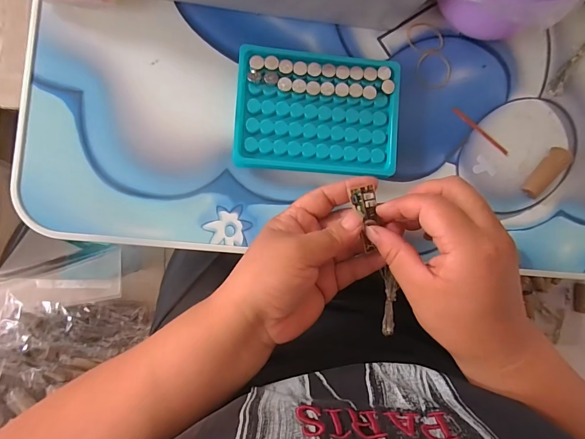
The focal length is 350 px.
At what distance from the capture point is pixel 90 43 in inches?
10.92

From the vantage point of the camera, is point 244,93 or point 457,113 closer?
point 244,93

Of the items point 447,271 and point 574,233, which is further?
point 574,233

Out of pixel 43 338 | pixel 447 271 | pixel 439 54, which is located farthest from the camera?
pixel 43 338

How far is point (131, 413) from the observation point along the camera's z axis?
0.202 m

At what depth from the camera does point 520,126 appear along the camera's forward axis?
32.0 cm

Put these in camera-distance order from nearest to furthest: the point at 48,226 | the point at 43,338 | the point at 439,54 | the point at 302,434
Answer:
the point at 302,434
the point at 48,226
the point at 439,54
the point at 43,338

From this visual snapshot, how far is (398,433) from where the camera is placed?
18.4 cm

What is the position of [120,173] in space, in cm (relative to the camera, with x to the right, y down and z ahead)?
(-13.8, -3.7, 27.9)

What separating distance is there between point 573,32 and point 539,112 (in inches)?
3.31

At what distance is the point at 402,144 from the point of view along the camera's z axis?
0.995 feet

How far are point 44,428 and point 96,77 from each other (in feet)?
0.815

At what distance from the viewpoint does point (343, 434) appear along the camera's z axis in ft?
0.592

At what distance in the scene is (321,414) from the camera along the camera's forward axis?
194mm

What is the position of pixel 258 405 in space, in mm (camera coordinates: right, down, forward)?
(-20, 108, 201)

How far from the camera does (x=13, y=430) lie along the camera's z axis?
0.677ft

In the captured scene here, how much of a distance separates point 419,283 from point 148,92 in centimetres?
25.4

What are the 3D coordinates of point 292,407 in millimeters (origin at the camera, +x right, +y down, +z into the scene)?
(0, 107, 197)

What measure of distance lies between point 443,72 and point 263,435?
1.036ft

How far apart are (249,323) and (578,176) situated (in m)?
0.330

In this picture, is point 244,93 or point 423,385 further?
point 244,93

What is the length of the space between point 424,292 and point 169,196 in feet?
0.678

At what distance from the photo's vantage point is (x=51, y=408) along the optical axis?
212 millimetres
